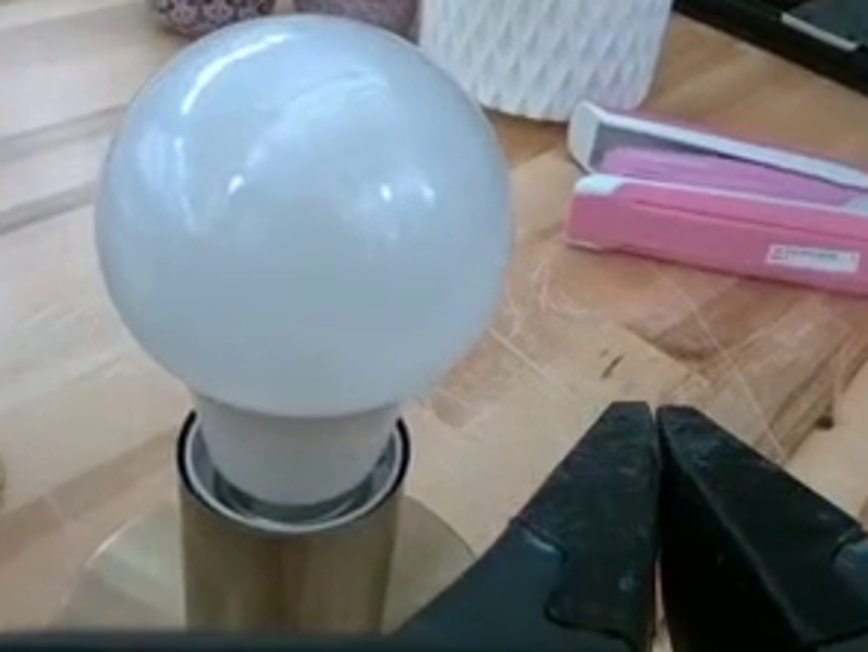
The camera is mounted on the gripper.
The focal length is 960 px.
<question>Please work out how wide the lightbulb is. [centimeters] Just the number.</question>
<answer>5.4</answer>
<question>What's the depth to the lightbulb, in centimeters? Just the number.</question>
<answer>11.8</answer>
